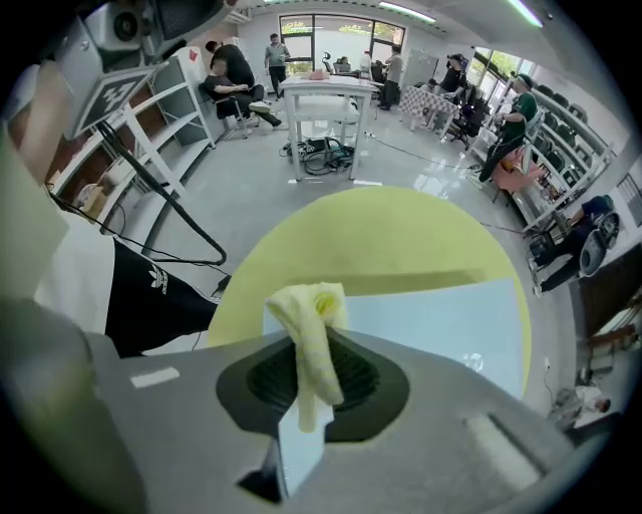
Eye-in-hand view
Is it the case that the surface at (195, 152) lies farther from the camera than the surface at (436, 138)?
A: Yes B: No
B
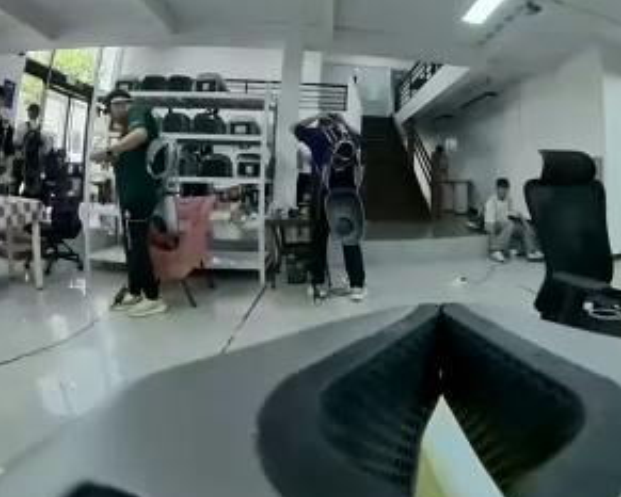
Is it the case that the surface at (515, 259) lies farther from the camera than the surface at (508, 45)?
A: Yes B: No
A
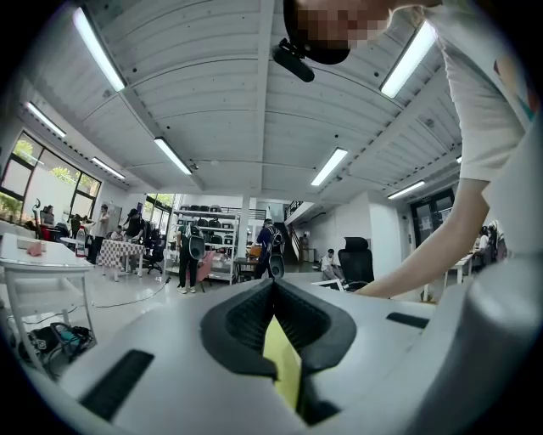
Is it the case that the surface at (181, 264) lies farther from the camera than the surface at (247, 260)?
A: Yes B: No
B
